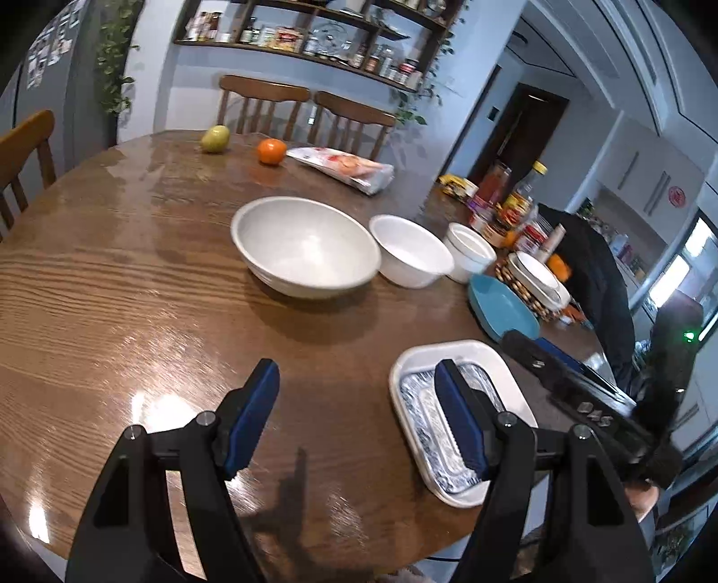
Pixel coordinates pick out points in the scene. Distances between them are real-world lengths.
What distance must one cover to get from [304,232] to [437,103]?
1.522m

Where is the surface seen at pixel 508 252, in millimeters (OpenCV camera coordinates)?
(378, -104, 625)

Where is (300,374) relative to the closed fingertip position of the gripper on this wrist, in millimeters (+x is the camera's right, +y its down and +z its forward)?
(-48, 30, 78)

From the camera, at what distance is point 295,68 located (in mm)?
1021

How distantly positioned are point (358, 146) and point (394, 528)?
1480 mm

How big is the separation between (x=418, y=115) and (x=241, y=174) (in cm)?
132.0

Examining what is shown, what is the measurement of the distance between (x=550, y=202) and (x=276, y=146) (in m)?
2.845

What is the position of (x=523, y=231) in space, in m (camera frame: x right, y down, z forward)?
(0.398, -0.152, 0.578)

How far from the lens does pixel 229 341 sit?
0.668 feet

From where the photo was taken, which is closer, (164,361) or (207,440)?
(207,440)

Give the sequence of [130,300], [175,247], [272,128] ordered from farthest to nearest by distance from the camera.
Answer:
[272,128]
[175,247]
[130,300]

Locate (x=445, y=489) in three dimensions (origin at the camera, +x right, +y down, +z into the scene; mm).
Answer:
(67, 155, 168)

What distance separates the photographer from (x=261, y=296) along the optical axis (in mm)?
250

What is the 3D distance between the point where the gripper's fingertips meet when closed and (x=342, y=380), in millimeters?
97

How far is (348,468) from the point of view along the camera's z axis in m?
0.165

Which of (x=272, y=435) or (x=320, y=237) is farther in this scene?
(x=320, y=237)

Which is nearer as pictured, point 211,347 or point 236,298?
point 211,347

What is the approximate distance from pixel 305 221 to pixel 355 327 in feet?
0.426

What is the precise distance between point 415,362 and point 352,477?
0.120 metres

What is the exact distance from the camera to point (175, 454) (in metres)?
0.061

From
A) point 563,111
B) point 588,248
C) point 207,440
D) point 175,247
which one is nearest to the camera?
point 207,440

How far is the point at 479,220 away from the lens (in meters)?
0.604

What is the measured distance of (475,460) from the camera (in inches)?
2.68

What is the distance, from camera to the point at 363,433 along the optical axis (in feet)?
0.624

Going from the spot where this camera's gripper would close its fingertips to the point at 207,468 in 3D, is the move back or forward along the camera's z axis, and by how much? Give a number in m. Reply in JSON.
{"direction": "back", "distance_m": 0.076}

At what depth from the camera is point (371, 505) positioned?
149mm

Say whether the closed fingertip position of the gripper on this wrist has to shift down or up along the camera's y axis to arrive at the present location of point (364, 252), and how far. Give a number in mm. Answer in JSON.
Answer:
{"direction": "up", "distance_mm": 76}
